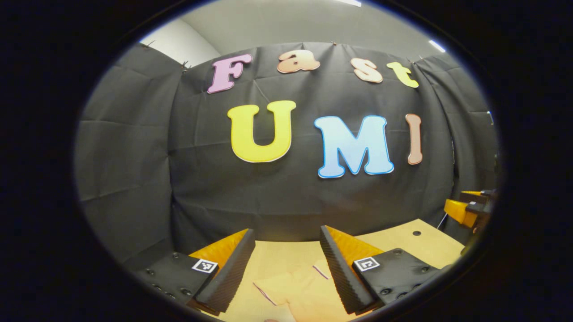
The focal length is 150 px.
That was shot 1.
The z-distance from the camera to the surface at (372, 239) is 55.5 cm.
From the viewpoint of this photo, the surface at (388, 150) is 62.5 cm away.
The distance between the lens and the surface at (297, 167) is 68.7 cm.
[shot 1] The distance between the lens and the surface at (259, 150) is 71.0 cm.
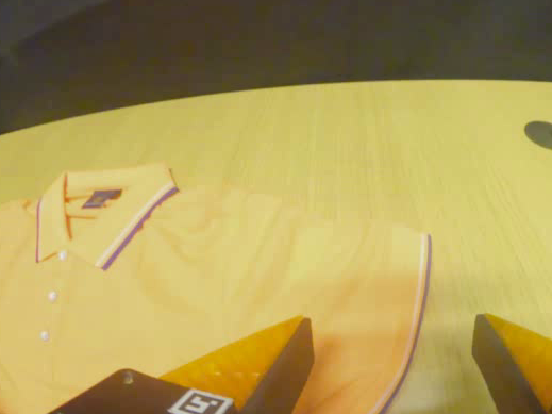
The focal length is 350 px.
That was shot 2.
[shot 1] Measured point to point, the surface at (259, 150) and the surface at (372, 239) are 80.2 cm apart.
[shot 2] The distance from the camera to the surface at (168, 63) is 48.1 cm.
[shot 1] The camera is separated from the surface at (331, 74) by 72.6 cm.
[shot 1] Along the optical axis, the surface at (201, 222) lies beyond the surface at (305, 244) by 9.9 cm.
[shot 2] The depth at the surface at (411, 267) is 21.0 cm.
